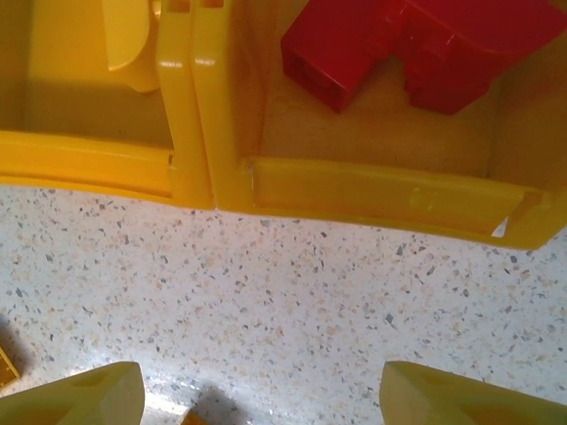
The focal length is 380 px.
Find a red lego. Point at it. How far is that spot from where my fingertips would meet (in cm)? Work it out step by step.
Where the fingertips would meet: at (261, 380), depth ≈ 9.3 cm
Red lego: at (455, 46), depth ≈ 10.6 cm
Forward = object depth - fingertip depth = 10.6 - 9.3 = 1.3 cm
Right of the fingertips ≈ 5.4 cm
Down from the fingertips ≈ -8.8 cm
Straight-line distance = √(forward² + right² + down²) = √(1.3² + 5.4² + (-8.8)²) = 10.4 cm
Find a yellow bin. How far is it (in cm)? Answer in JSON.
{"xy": [453, 160], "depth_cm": 16.4}
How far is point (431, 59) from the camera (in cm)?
11.2
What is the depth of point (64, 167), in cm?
15.4
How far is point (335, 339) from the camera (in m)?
0.18
